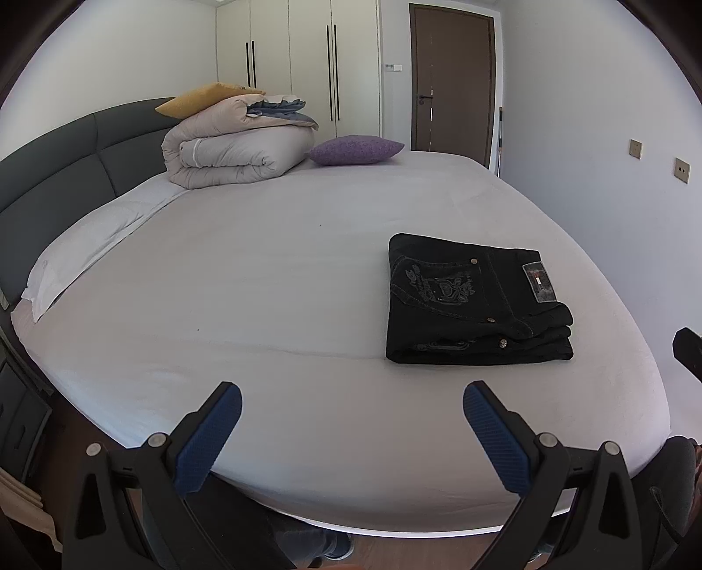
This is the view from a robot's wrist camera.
The distance from the camera to point 263,334 comes out to 32.2 cm.
From point 368,74 to point 148,411 it is 234.2 cm.
Point 279,316 and point 222,364 are 10.0 cm apart.
